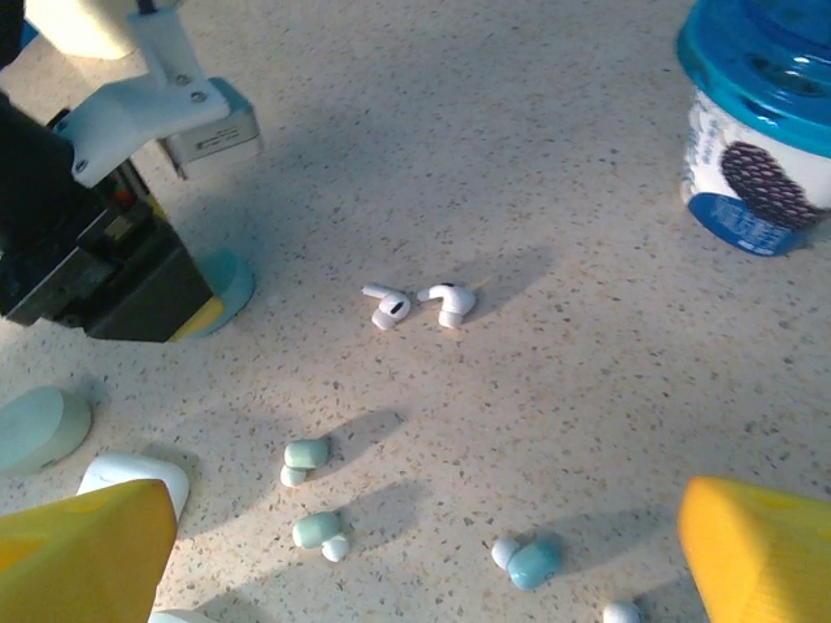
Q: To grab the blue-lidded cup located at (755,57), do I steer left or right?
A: right
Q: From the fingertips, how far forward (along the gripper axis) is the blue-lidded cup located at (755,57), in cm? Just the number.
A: 13.1
